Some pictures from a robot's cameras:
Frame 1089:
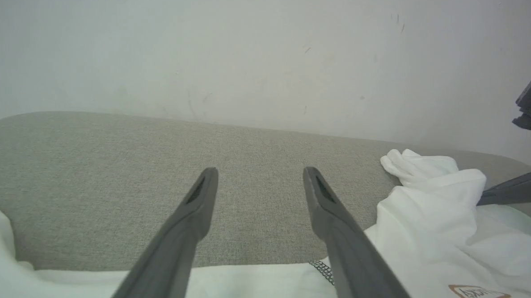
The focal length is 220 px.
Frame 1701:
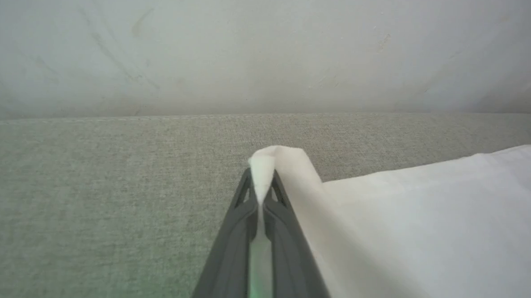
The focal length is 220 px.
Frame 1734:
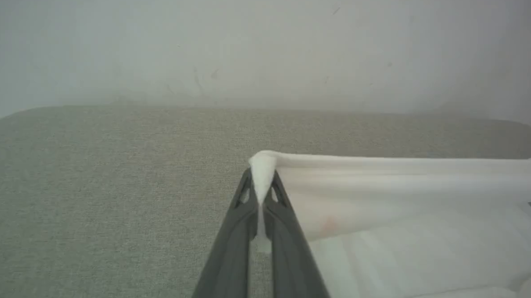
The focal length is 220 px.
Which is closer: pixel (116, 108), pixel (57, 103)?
Pixel (116, 108).
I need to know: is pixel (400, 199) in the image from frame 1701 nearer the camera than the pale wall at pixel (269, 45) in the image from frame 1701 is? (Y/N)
Y.
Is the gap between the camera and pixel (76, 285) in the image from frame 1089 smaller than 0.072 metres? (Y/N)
N.
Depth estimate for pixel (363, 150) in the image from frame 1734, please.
0.311 metres.
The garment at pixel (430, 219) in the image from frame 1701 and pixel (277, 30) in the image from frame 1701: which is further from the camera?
Pixel (277, 30) in the image from frame 1701.
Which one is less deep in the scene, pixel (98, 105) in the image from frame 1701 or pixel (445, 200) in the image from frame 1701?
Pixel (445, 200) in the image from frame 1701.
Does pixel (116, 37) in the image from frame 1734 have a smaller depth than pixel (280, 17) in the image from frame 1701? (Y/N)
N.
